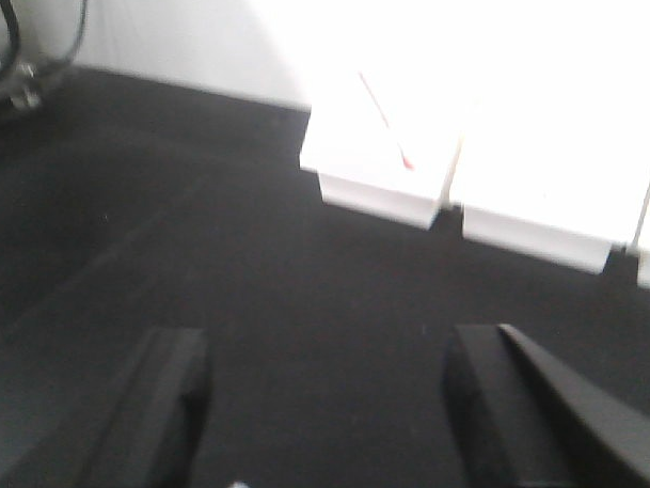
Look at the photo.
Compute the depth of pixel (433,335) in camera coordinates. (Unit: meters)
0.435 m
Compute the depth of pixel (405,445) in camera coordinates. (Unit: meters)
0.361 m
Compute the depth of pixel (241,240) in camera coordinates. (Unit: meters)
0.542 m
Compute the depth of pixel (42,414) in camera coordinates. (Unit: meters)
0.390 m
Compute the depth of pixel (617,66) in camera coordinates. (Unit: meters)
0.568 m
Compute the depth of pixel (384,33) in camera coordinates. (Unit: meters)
0.666 m
